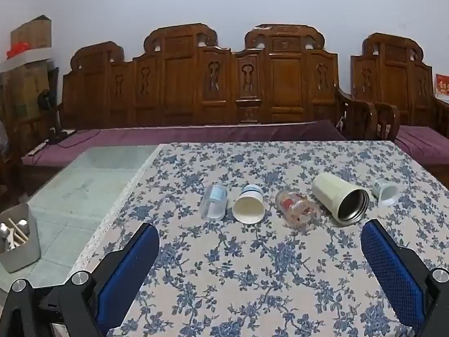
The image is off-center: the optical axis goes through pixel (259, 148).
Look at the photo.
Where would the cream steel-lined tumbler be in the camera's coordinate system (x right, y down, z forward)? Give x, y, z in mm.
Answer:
(165, 98, 506)
